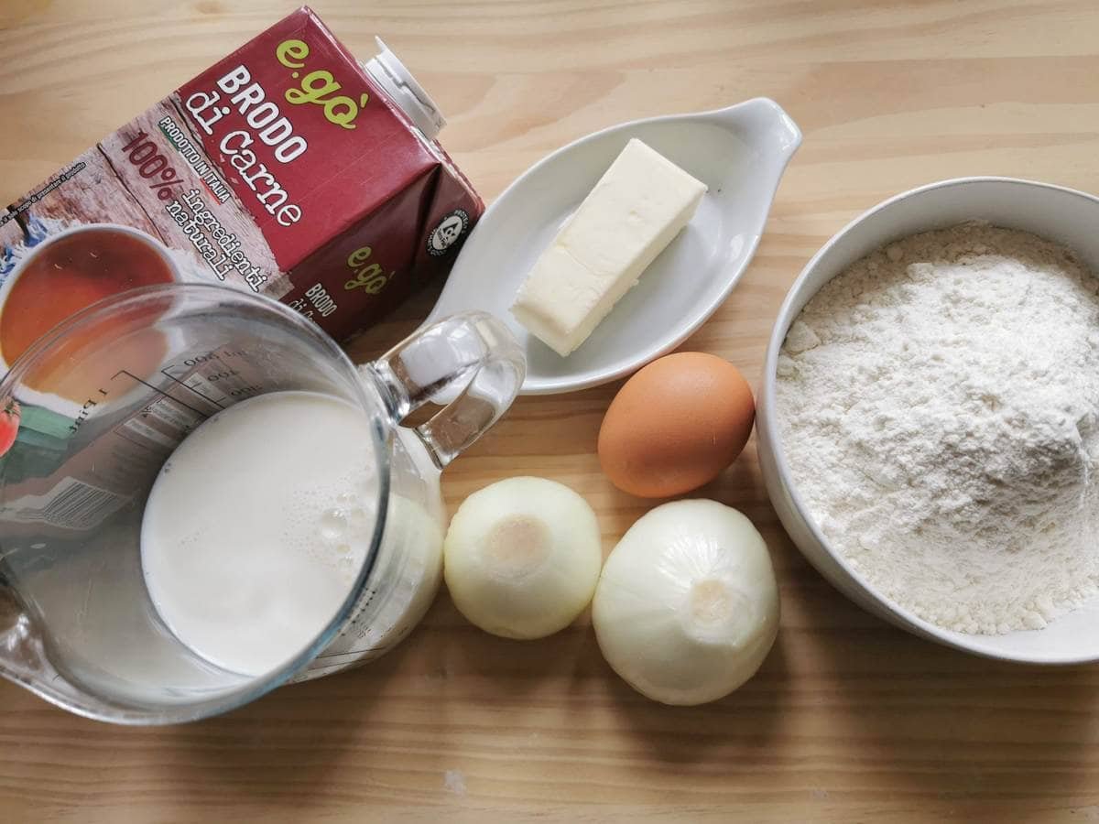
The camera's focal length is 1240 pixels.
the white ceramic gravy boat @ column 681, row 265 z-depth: 46.9 cm.
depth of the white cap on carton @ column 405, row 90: 42.2 cm.
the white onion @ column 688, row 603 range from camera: 39.6 cm.
